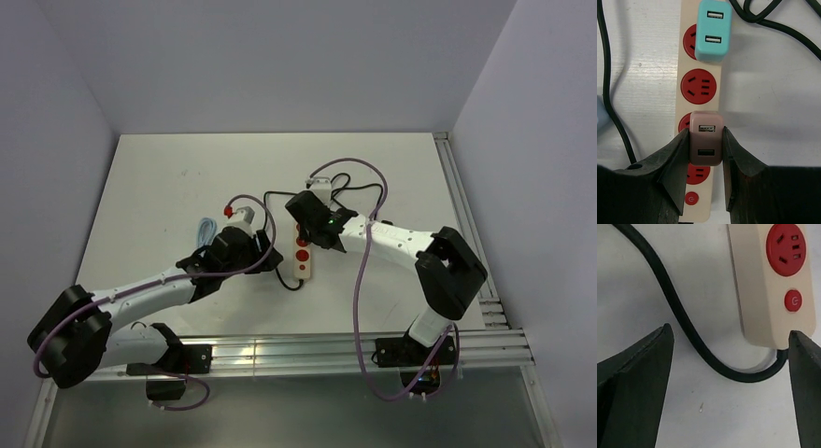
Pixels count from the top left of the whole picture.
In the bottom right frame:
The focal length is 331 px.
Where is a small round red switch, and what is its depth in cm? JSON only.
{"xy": [792, 300], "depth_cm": 22.3}
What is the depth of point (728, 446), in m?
0.240
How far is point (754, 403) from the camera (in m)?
0.250
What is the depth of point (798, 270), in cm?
22.6
